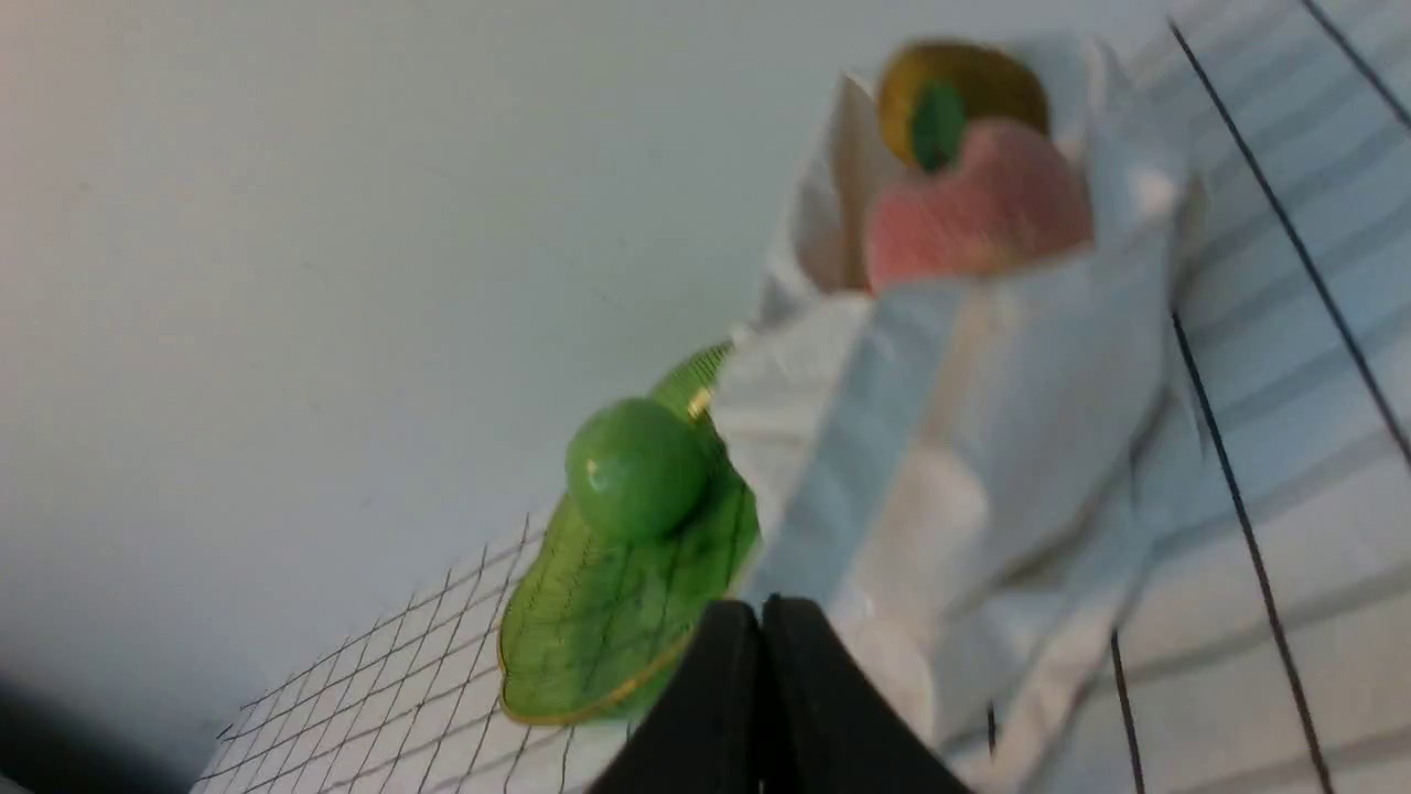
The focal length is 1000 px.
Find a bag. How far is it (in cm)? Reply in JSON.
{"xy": [957, 422], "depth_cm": 29.9}
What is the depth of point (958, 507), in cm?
30.7
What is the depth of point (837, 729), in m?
0.085
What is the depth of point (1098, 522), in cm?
34.5
